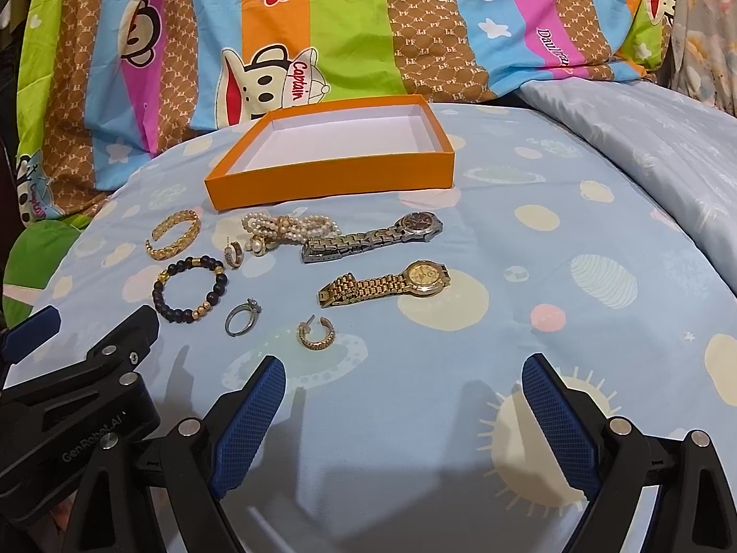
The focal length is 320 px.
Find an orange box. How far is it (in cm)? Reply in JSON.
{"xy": [364, 145], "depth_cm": 33.0}
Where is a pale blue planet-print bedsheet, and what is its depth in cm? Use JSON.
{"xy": [404, 475], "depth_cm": 11.0}
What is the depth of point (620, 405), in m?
0.119
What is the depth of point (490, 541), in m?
0.087
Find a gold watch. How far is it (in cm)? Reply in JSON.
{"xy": [425, 277], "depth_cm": 18.0}
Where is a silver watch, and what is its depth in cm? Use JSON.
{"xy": [416, 225], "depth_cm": 21.2}
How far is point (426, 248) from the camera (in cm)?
20.4
